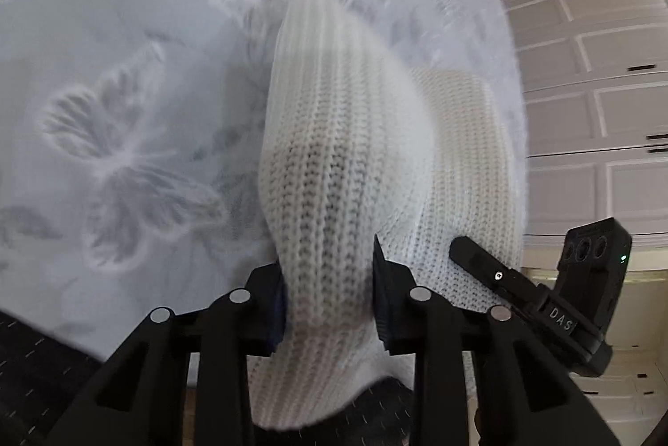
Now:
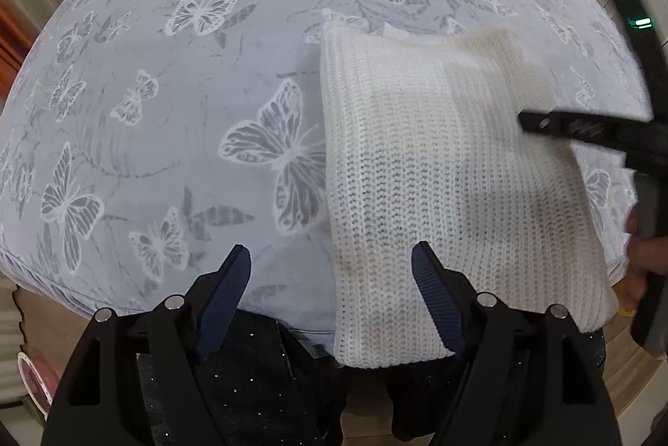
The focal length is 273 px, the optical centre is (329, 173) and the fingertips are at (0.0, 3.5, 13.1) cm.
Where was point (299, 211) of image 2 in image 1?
[113, 245]
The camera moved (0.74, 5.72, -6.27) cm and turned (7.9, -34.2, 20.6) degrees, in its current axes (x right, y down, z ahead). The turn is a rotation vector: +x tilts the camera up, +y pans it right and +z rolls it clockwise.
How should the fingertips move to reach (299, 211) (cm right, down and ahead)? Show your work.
In image 1: (113, 245)
Lens distortion: too large to triangulate
Estimated depth ~ 21.5 cm
Right of the camera = (x - centre x) * depth / focal length = (299 - 329) * 21.5 / 273 = -2.4 cm
Down from the camera = (y - centre y) * depth / focal length = (211 - 173) * 21.5 / 273 = 3.0 cm
Offset = (right, down, depth) - fingertips = (-2.4, 3.0, 21.5) - (0.0, 3.5, 13.1) = (-2.4, -0.5, 8.4) cm
Would the fingertips close on that exact spot? no
